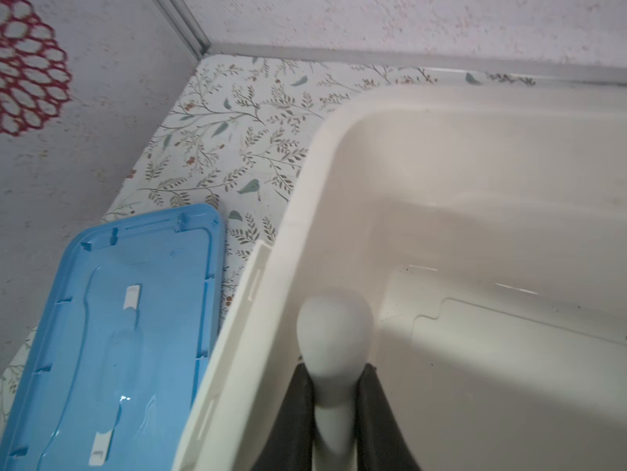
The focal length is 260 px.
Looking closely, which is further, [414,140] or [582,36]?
[582,36]

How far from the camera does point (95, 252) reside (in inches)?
15.19

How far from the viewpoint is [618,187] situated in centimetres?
9.9

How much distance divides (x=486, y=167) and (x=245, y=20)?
0.484 meters

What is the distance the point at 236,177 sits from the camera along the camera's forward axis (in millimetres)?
359

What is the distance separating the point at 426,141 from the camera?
0.113 m

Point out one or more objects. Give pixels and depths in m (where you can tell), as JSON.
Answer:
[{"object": "pestle", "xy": [334, 326]}, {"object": "bin", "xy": [491, 134], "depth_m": 0.100}]

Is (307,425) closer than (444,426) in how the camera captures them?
Yes

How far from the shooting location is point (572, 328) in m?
0.190

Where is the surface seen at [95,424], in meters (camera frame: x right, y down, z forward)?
(-0.223, 0.182, 0.296)

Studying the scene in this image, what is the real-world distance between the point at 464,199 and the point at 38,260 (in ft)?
1.892

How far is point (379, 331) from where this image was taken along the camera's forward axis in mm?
238

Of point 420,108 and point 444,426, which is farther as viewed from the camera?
point 444,426

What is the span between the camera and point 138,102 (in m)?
0.481

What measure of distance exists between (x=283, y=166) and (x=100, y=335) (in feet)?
0.936

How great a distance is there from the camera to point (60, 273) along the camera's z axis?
1.247 feet

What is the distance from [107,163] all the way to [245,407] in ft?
1.731

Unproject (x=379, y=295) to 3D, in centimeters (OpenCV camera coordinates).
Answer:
(6.4, 5.4, 24.8)
